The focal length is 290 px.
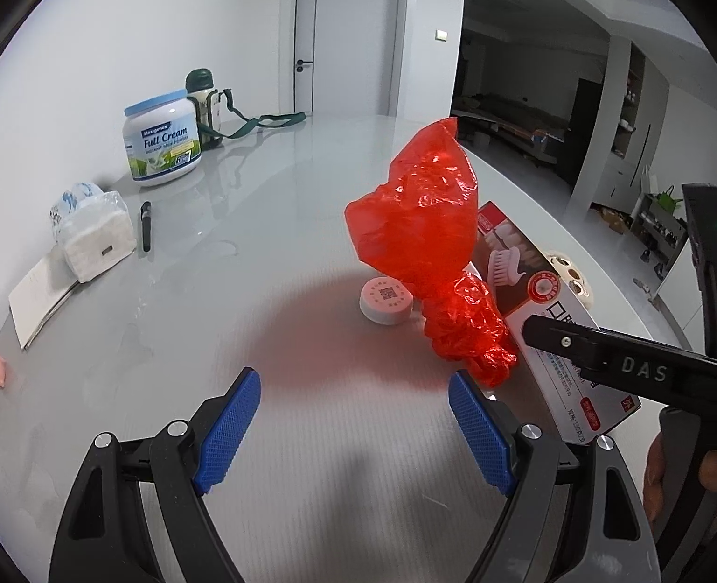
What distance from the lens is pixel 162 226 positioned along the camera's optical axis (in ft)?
0.933

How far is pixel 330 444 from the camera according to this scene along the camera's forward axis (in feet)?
0.451

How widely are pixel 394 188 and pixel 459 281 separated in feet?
0.222

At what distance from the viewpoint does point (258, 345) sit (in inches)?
7.09

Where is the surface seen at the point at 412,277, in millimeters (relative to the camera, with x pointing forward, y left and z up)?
(145, -28, 7)

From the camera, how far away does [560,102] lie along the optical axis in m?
3.104

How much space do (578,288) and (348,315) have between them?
0.190 metres

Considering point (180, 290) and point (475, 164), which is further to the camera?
point (475, 164)

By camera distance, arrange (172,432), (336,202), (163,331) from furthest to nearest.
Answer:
(336,202) > (163,331) > (172,432)

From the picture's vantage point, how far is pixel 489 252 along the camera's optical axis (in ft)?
0.677

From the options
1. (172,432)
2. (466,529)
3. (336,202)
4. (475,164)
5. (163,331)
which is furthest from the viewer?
(475,164)

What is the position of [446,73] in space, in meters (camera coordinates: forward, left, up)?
(1.577, -0.645, 1.594)

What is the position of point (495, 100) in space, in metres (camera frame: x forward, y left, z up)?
(4.679, -2.980, 4.172)

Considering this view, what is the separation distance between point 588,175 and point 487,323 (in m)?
3.711

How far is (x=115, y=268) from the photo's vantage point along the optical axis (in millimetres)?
226

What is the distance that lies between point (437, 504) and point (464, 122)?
202.44 inches

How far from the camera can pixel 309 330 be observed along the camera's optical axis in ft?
0.632

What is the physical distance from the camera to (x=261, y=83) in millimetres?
1432

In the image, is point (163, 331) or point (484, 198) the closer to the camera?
point (163, 331)

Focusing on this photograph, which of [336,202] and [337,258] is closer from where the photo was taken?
[337,258]

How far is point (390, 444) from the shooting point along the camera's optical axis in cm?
13.9

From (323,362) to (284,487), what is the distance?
0.266 ft

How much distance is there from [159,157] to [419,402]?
486 mm
